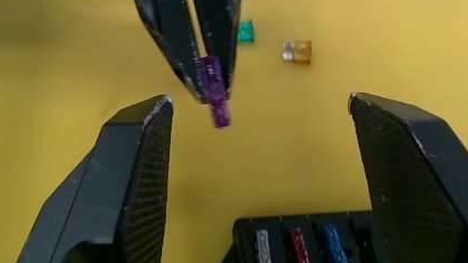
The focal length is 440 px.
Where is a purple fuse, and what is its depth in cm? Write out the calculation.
Position in the image: (215, 87)
Edges: (207, 56), (223, 127)
Size in pixels = sqrt((223 - 207)^2 + (127 - 56)^2) = 73 px
True size ≈ 2.0 cm
Depth = focal length * true size / size in pixels = 440 * 2.0 / 73 = 12.1 cm
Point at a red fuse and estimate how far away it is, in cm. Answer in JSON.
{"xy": [297, 252], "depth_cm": 18.0}
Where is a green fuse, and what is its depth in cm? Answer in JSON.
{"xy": [247, 34], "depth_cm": 28.9}
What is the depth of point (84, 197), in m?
0.07
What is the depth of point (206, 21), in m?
0.13
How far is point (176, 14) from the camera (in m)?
0.13
